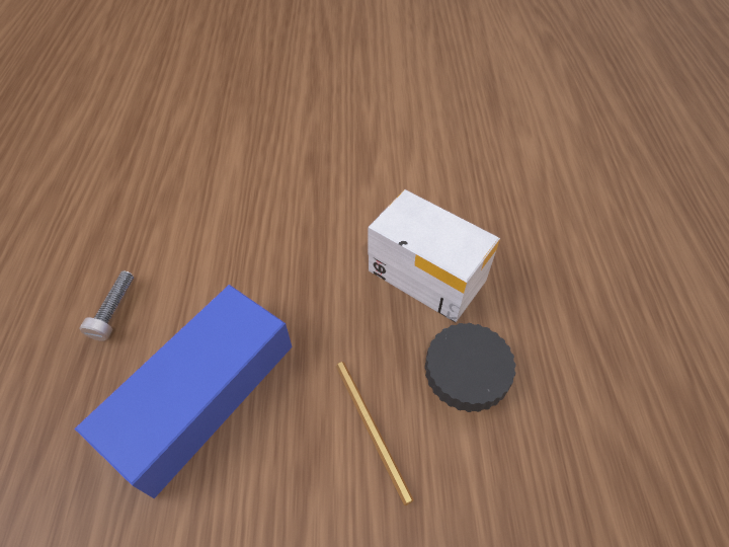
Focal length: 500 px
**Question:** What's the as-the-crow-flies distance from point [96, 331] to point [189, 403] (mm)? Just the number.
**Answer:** 80

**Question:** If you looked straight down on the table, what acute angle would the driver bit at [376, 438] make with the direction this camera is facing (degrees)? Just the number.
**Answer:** 25

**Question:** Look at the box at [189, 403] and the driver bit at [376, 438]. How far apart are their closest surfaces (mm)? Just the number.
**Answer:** 27

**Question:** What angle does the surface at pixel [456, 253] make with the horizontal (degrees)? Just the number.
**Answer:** 0

